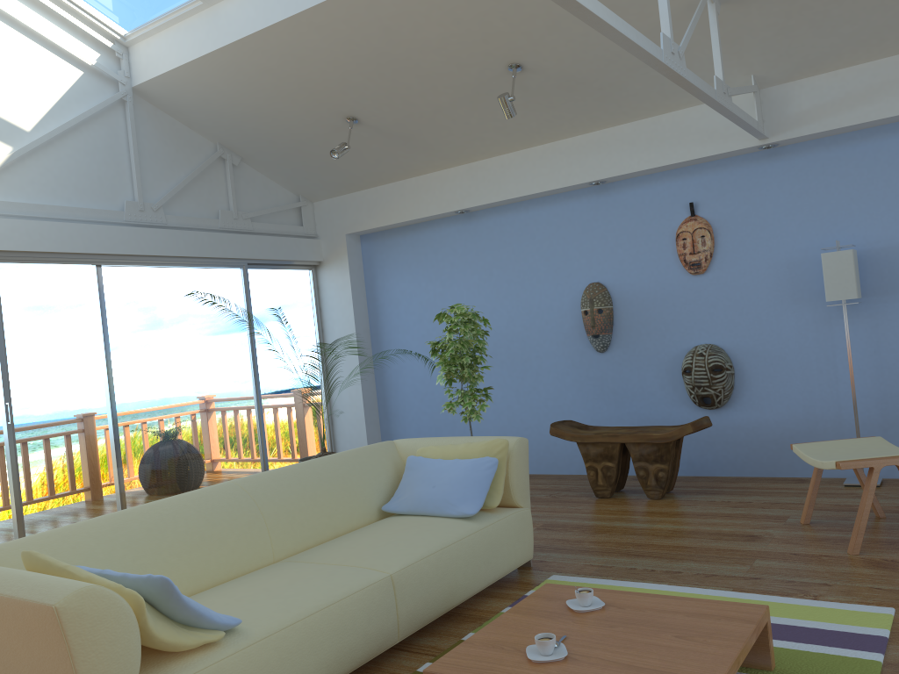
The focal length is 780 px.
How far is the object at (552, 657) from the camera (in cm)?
229.2
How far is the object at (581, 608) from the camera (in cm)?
265.3
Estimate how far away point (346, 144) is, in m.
5.731
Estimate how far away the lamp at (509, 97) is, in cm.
502.9
